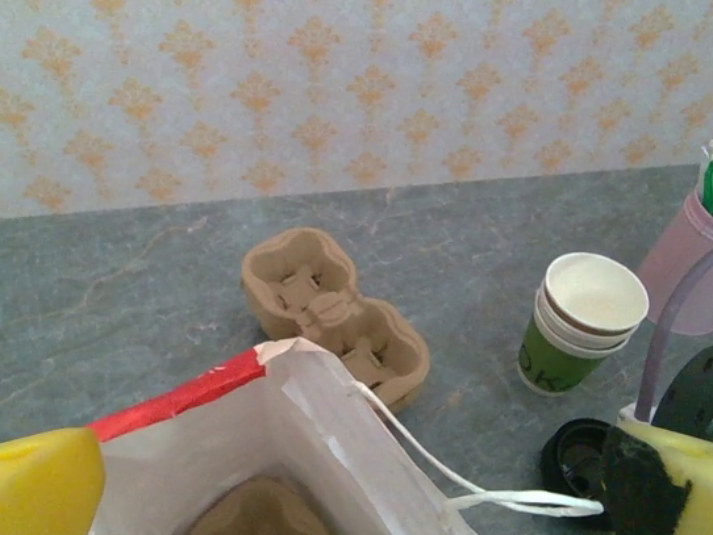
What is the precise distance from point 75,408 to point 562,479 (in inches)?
18.27

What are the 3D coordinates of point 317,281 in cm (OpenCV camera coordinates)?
(-4.2, 1.6, 56.5)

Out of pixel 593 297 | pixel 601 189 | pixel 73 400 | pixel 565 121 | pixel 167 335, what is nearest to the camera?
pixel 593 297

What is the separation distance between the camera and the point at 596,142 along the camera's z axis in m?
0.779

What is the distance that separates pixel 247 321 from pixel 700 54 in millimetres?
688

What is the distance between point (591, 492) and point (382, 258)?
344 mm

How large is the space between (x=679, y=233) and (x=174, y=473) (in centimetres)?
54.6

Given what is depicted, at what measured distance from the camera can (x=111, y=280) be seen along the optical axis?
0.620 metres

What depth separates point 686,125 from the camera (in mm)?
785

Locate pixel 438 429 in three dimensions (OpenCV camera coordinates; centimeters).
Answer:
(8.2, 16.1, 51.8)

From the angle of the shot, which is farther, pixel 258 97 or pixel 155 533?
pixel 258 97

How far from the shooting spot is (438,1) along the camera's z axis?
0.581 m

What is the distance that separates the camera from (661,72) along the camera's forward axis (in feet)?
2.321

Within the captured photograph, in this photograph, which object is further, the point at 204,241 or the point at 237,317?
the point at 204,241

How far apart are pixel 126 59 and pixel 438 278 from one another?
0.443m

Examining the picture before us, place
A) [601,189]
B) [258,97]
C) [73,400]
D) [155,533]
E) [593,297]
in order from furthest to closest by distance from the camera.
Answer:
[601,189] > [258,97] > [73,400] > [593,297] > [155,533]

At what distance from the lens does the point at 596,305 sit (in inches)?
17.76

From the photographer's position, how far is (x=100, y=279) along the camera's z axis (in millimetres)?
621

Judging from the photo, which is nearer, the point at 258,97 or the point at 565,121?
the point at 258,97

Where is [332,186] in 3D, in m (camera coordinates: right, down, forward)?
(-0.035, -0.118, 0.748)

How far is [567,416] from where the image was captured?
0.536 metres

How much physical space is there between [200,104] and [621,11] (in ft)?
1.719

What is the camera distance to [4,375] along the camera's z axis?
52.9cm
